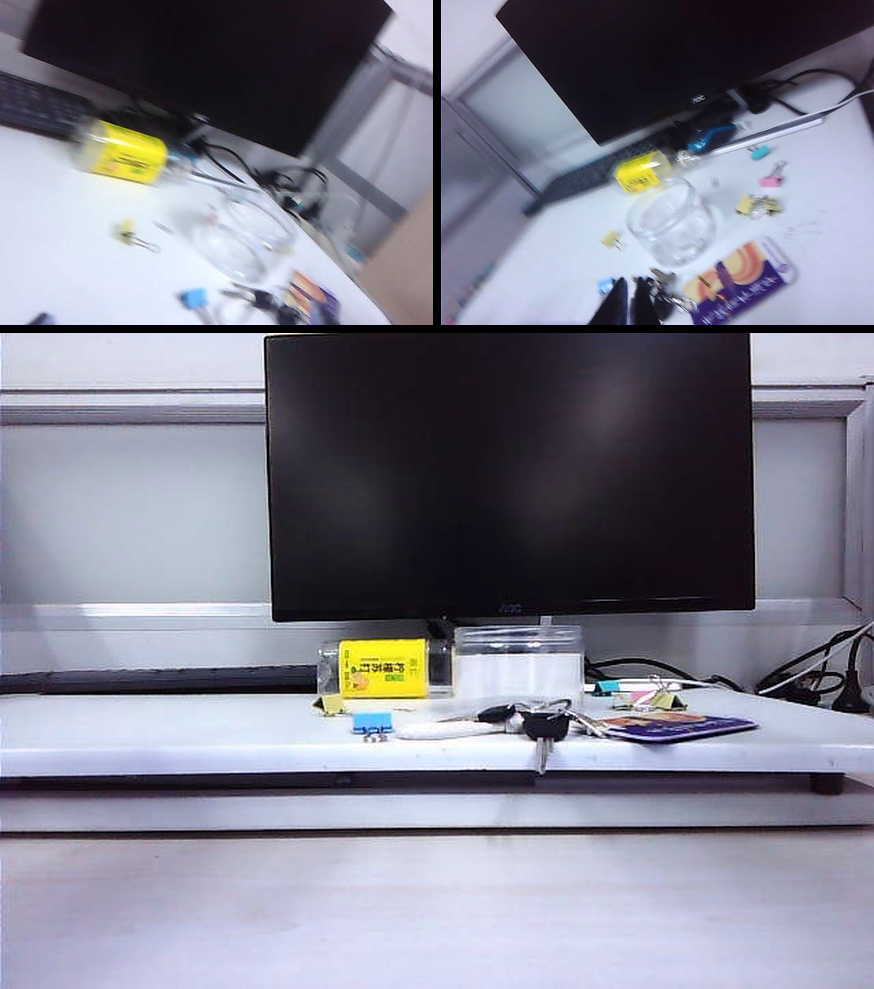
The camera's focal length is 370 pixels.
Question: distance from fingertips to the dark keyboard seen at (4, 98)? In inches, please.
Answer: 17.5 inches

